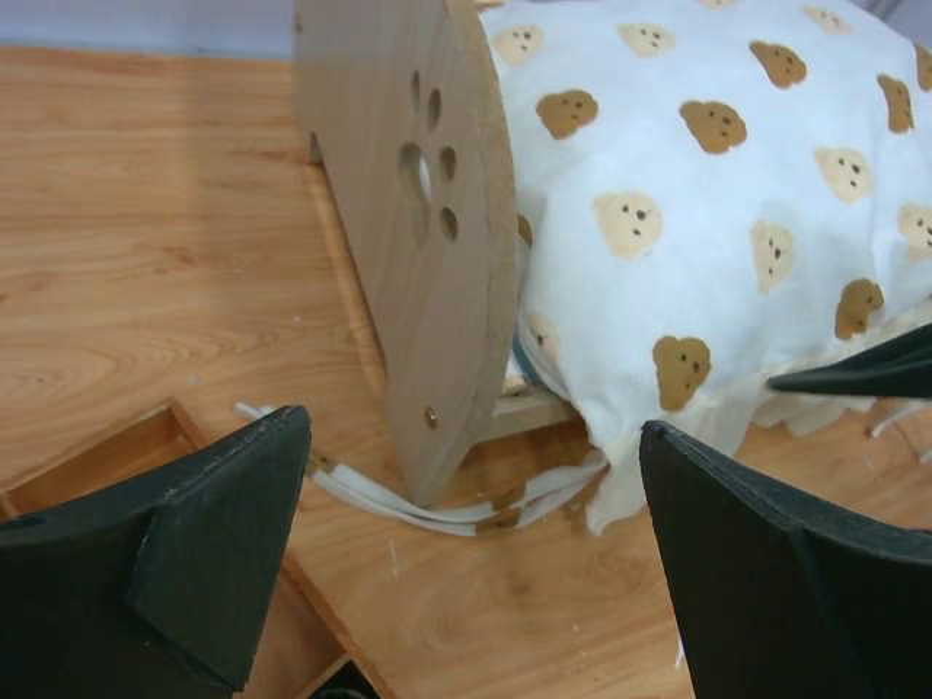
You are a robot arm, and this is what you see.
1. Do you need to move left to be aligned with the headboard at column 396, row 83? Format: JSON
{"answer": true}
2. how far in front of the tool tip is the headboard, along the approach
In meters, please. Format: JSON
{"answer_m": 0.183}
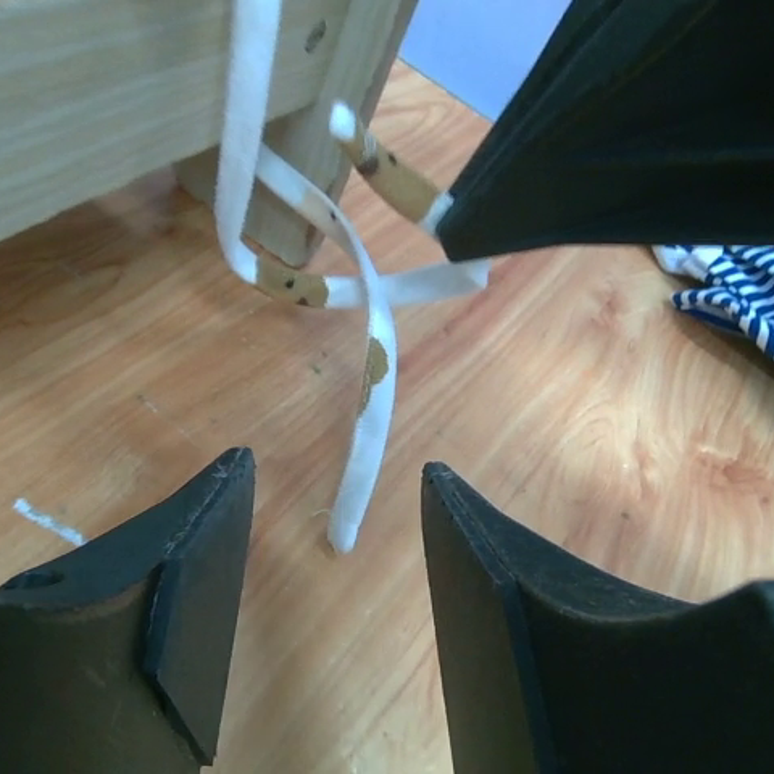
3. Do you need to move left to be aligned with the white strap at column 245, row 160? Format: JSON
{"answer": true}
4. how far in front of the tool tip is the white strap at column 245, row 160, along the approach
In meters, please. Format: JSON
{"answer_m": 0.076}
